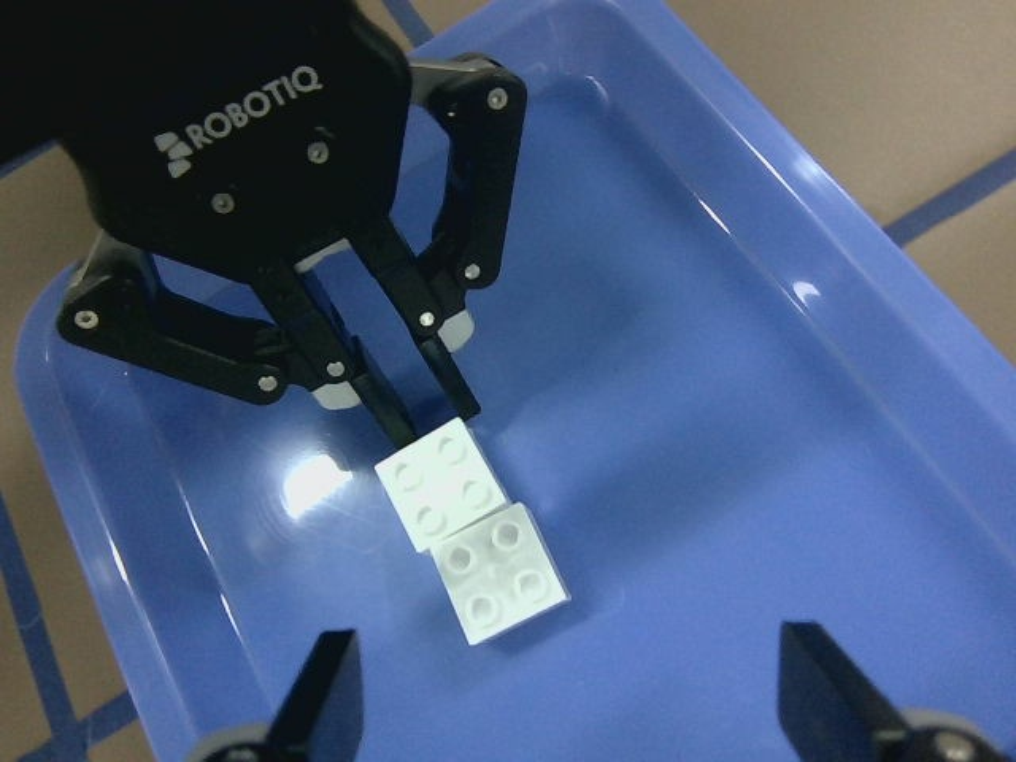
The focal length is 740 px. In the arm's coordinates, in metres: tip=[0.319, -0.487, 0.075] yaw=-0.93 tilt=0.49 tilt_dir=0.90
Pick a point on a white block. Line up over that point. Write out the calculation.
White block: at (496, 567)
Where the gripper would land: (584, 649)
Gap right in the picture ≈ -0.023 m
Gap up in the picture ≈ 0.022 m
Picture right, in the arm's axes = (cos(yaw), sin(yaw)) = (cos(-0.93), sin(-0.93)) = (0.598, -0.802)
Picture up, in the arm's axes = (-sin(yaw), cos(yaw)) = (0.802, 0.598)
Move = gap right · picture right + gap up · picture up = -0.023 · (0.598, -0.802) + 0.022 · (0.802, 0.598) = (0.004, 0.032) m
Target = tip + move = (0.319, -0.487) + (0.004, 0.032) = (0.323, -0.455) m
Distance to move = √(0.004² + 0.032²) = 0.032 m
Lined up before moving (within 0.02 m)? 0.032 ≥ 0.02, so no
